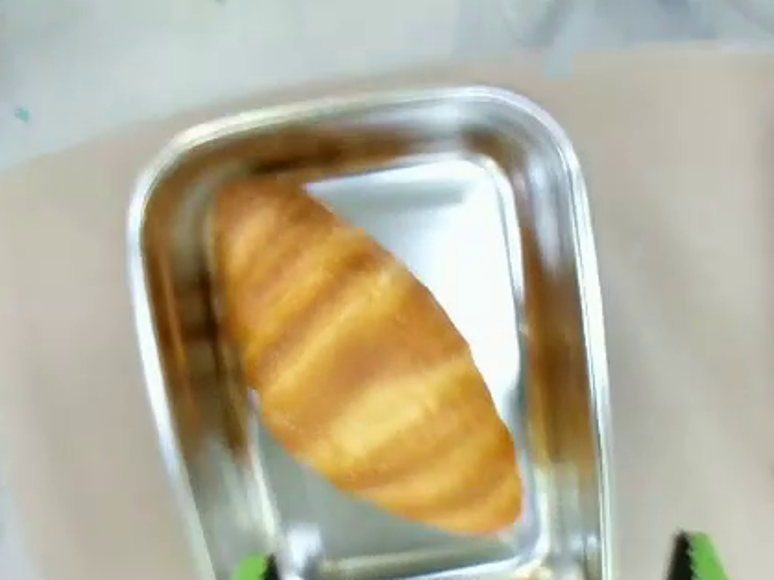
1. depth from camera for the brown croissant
Estimated at 7.7 inches.
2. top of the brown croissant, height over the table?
It reaches 1.7 inches.
